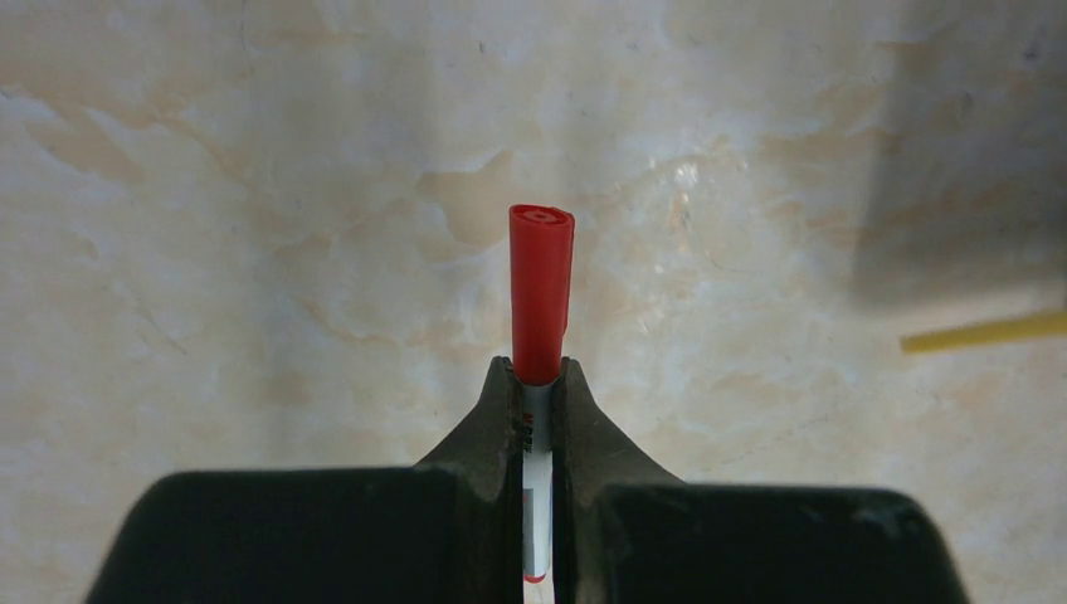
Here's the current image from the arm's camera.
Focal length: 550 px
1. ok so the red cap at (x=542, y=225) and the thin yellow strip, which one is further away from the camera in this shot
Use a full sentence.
Between the thin yellow strip and the red cap at (x=542, y=225), the one that lies farther from the camera is the thin yellow strip.
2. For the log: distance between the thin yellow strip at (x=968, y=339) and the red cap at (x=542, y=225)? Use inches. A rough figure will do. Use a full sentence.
The vector from the thin yellow strip at (x=968, y=339) to the red cap at (x=542, y=225) has a length of 7 inches.
